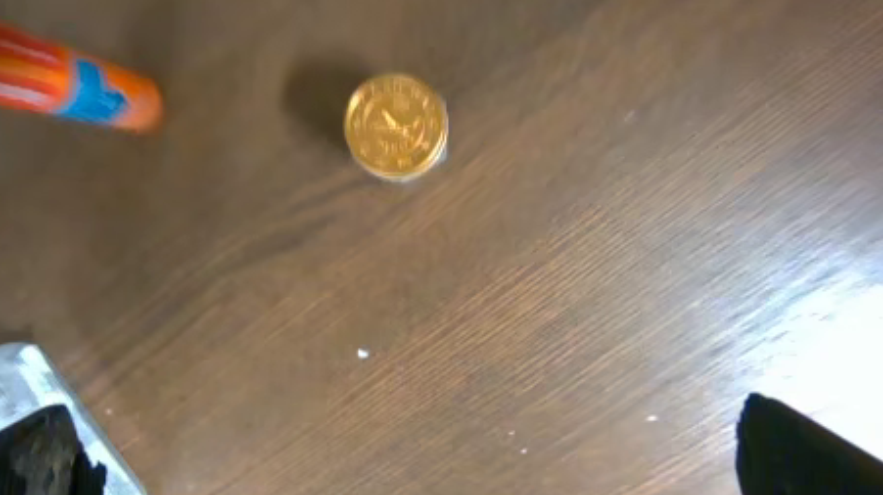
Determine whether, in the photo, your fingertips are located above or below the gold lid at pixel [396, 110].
below
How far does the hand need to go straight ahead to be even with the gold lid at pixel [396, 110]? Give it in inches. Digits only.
6.5
